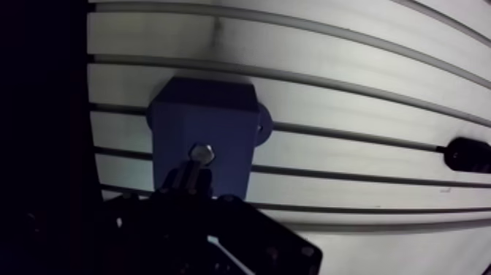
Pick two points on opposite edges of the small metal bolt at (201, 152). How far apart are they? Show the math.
True size ~ 1.7 cm
Edge pixels: (191, 148), (213, 158)
Size in the image = sqrt((213 - 191)**2 + (158 - 148)**2) = 24 px
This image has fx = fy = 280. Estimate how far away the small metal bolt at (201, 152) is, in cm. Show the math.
Depth = focal length * true size / size in the image = 280 * 1.7 / 24 = 19.8 cm
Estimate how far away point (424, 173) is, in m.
0.31
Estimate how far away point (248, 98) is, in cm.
21.3
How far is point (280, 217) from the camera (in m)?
0.33
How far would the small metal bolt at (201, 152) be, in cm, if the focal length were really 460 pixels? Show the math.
Depth = focal length * true size / size in the image = 460 * 1.7 / 24 = 32.6 cm
